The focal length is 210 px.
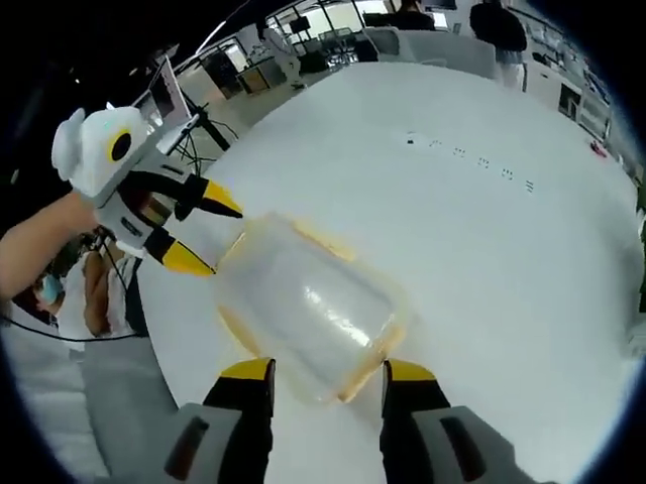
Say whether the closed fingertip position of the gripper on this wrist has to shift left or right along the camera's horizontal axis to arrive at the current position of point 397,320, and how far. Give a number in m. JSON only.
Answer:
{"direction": "right", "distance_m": 0.062}

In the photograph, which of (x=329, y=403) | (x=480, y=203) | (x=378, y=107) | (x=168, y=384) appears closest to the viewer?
(x=329, y=403)

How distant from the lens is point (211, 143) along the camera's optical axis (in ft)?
6.908

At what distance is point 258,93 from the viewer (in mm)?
3415

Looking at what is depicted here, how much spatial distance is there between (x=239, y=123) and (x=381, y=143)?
3.327 metres

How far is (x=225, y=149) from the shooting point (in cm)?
70.8

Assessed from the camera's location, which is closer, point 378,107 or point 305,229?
point 305,229

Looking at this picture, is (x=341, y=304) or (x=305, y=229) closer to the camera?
(x=341, y=304)

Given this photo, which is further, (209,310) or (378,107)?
(378,107)

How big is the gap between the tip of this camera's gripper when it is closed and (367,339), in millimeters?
82

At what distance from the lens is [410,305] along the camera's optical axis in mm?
199

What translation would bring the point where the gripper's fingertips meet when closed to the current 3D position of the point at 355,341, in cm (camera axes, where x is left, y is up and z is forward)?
(-2.1, -2.9, 7.3)

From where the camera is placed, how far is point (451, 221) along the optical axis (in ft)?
0.723

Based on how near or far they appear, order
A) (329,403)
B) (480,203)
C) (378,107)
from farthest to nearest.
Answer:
(378,107), (480,203), (329,403)

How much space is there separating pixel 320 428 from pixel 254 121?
127.75 inches

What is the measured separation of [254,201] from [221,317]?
20.5cm

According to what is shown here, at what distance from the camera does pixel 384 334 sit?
19.5cm

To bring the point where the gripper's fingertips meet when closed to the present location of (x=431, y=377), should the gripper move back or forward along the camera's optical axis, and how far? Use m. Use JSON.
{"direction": "back", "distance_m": 0.053}

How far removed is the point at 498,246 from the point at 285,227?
0.930ft

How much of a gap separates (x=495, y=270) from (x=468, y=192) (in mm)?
114

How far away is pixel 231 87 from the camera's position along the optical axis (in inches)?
145.70

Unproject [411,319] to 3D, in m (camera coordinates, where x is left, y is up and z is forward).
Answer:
(-0.087, -0.062, 0.193)

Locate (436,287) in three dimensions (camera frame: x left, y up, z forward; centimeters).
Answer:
(-11.6, -3.2, 19.7)

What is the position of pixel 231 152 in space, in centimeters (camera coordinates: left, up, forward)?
(26.0, 29.5, 50.7)

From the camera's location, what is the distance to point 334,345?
206 mm

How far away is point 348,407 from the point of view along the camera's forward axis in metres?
0.172

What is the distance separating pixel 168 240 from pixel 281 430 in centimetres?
22.8
